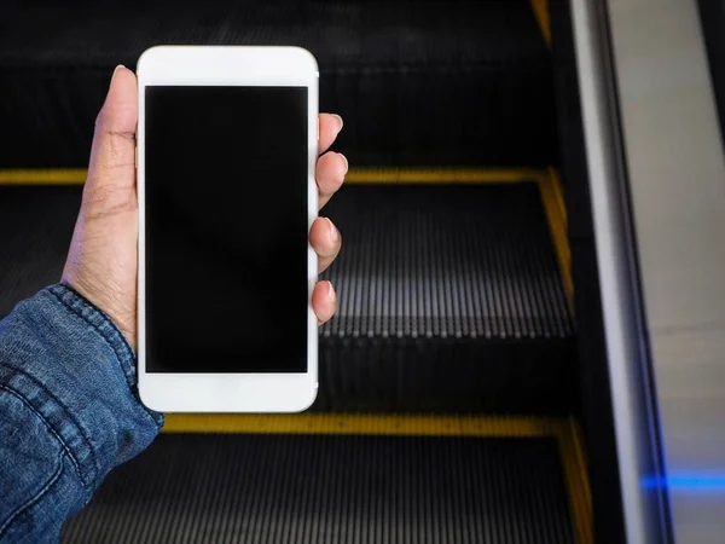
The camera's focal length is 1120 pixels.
Q1. what depth is the point at [272, 368] at
Give it in centimetres. A rough figure will do. Number only.
A1. 47

Q2. Can you estimate how far the white smartphone seen at [227, 227] is from the point at [231, 278] in centimetres? A rough figure will do. Number only.
A2. 2

Q3. depth of the white smartphone
Give it in centimetres. A rough figure will do. Number only.
A3. 48

Q4. Along the viewing direction, how far away is the point at [231, 278] in centimetres? A rough figure will do. Number only.
A4. 48

Q5. Checking: how far is the point at [649, 243] from my camera right now in centimetres? A rough figure will do. Number only.
A5. 51

Q6. How far from the camera would you say the point at [82, 462] is in centimetres? A rough figure will do. Number only.
A6. 44

Q7. Quick check: how far is the point at [82, 462] from the point at [272, 368] in centimetres? A rough figure will do. Number only.
A7. 9

